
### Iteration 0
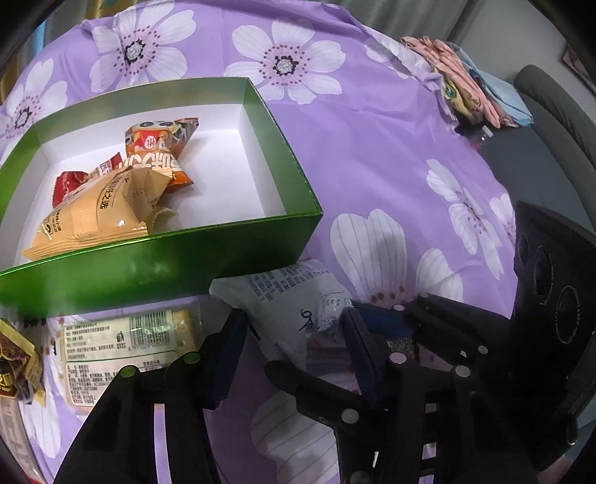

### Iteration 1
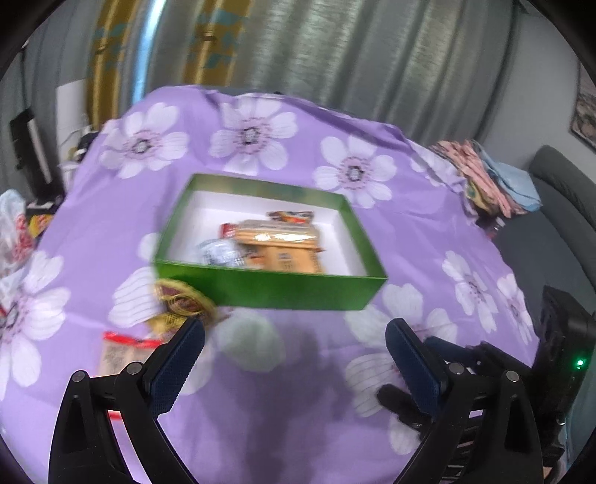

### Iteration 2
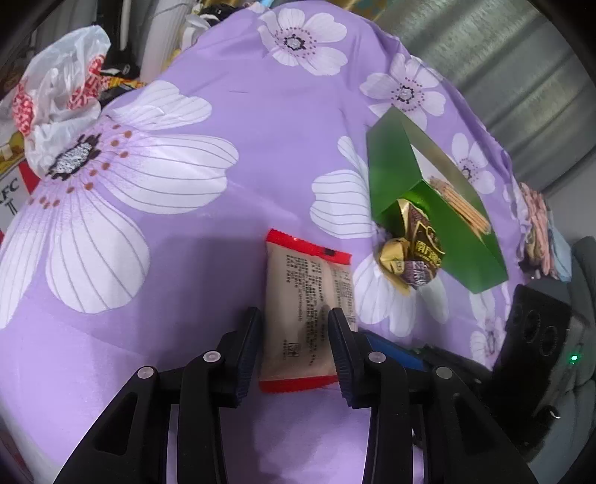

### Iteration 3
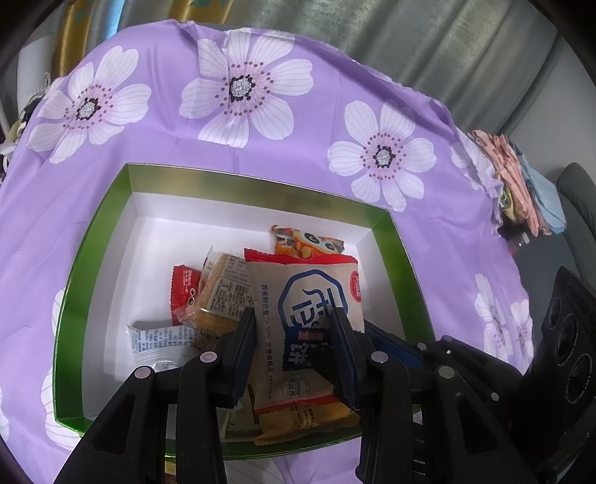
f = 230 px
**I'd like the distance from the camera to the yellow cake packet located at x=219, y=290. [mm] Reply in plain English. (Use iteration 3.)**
The distance between the lens and the yellow cake packet located at x=219, y=290 is 136 mm.

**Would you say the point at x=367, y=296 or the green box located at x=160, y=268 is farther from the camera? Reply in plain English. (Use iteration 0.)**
From the camera's viewpoint, the farther of the point at x=367, y=296 and the green box located at x=160, y=268 is the point at x=367, y=296.

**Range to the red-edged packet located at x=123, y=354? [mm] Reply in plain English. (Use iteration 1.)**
The camera sees the red-edged packet located at x=123, y=354 at a depth of 165 mm.

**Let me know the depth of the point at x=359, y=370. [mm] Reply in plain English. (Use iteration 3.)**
Seen from the camera, the point at x=359, y=370 lies at a depth of 70 mm.

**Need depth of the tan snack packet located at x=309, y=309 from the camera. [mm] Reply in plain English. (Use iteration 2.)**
The range from the camera to the tan snack packet located at x=309, y=309 is 126 mm.

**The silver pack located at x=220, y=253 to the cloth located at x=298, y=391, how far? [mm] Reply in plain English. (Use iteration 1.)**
The segment joining the silver pack located at x=220, y=253 and the cloth located at x=298, y=391 has a length of 174 mm.

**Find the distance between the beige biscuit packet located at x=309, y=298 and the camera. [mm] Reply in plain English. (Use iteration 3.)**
By my estimate, the beige biscuit packet located at x=309, y=298 is 116 mm from the camera.

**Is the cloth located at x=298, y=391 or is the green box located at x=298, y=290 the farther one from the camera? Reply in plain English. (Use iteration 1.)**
Measured from the camera, the farther of the cloth located at x=298, y=391 and the green box located at x=298, y=290 is the green box.

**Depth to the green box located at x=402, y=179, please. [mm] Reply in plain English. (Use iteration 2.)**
The distance between the lens and the green box located at x=402, y=179 is 192 mm.

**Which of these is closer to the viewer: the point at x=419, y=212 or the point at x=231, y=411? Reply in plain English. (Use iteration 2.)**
Out of the point at x=419, y=212 and the point at x=231, y=411, closest to the camera is the point at x=231, y=411.

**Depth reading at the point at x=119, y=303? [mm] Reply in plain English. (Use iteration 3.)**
The point at x=119, y=303 lies at roughly 147 mm from the camera.

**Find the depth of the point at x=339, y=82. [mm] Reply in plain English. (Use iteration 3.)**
The range from the camera to the point at x=339, y=82 is 314 mm.

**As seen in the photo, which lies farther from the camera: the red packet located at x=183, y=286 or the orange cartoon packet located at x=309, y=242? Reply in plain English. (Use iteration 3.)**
Comparing the red packet located at x=183, y=286 with the orange cartoon packet located at x=309, y=242, the object at greater depth is the orange cartoon packet.

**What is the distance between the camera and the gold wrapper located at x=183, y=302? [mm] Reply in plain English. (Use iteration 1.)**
The distance from the camera to the gold wrapper located at x=183, y=302 comes out to 195 mm.

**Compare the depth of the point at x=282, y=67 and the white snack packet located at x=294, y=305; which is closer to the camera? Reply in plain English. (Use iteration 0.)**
From the camera's viewpoint, the closer of the point at x=282, y=67 and the white snack packet located at x=294, y=305 is the white snack packet located at x=294, y=305.

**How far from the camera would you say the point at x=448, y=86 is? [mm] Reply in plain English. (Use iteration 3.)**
In camera coordinates, the point at x=448, y=86 has a depth of 619 mm.

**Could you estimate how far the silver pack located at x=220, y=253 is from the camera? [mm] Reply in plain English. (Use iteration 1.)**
The silver pack located at x=220, y=253 has a depth from the camera of 254 mm.

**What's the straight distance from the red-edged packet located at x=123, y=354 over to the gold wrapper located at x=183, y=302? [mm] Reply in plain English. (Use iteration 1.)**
Straight-line distance, the red-edged packet located at x=123, y=354 to the gold wrapper located at x=183, y=302: 90 mm.

